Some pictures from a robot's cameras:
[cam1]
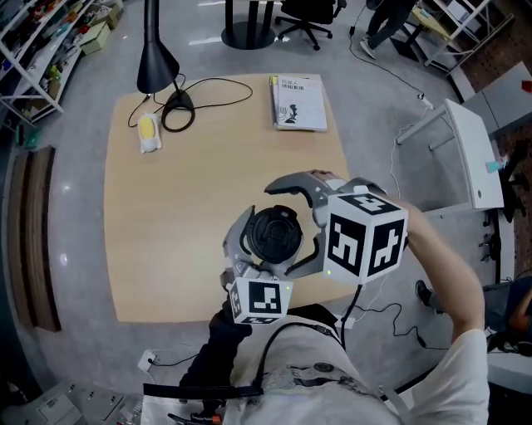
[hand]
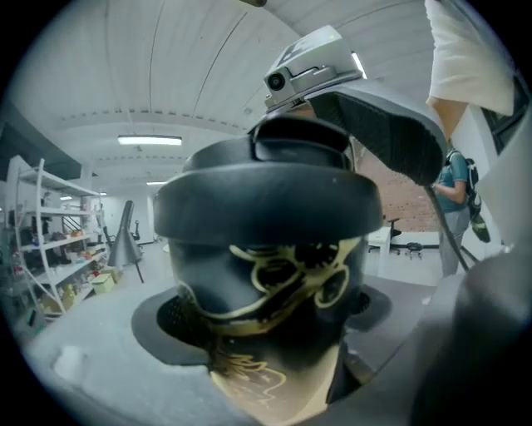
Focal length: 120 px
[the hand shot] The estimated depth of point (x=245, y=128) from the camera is 2.2 meters.
